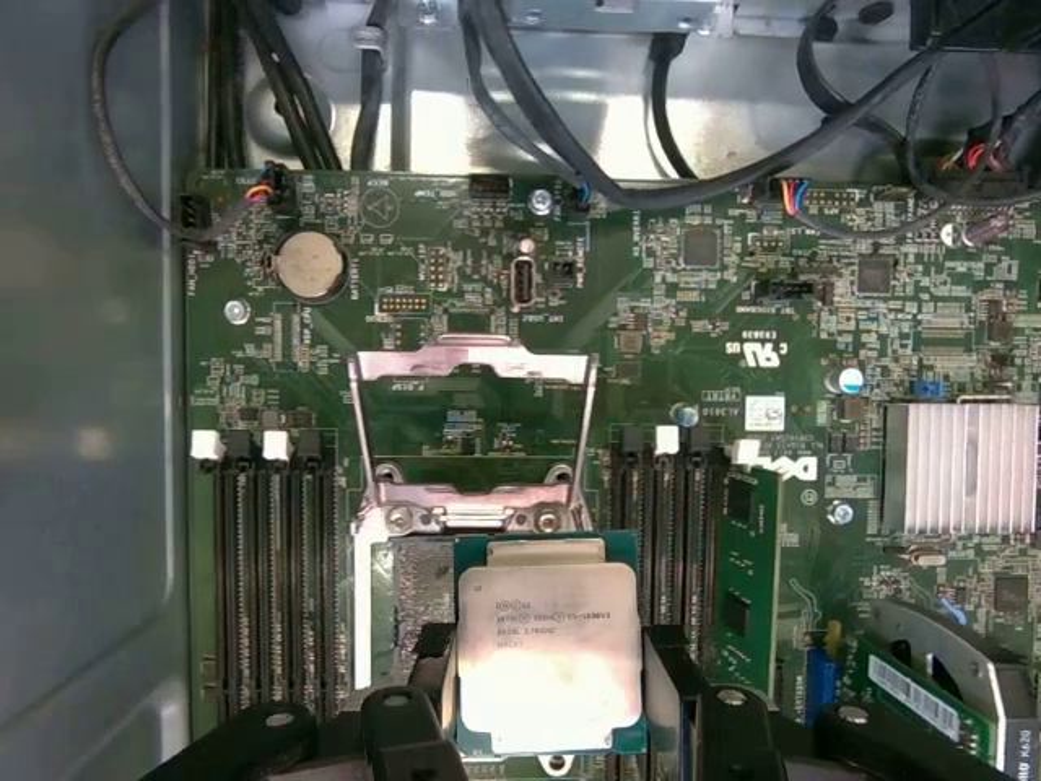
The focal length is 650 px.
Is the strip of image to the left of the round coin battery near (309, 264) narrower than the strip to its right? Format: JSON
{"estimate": "yes"}
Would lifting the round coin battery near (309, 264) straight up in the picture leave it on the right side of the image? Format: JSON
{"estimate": "no"}
